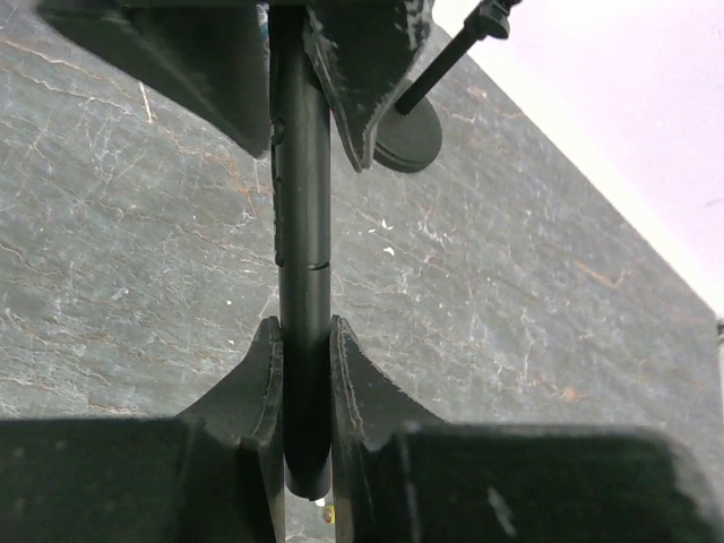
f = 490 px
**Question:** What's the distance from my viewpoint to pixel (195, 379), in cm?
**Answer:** 28.1 centimeters

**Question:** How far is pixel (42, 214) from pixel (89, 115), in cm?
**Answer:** 8.0 centimeters

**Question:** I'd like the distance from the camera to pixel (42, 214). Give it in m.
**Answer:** 0.263 meters

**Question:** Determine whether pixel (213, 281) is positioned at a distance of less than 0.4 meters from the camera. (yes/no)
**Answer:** Yes

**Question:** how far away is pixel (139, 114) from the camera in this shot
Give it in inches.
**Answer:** 12.8 inches

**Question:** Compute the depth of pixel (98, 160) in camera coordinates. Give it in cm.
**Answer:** 29.5 centimeters

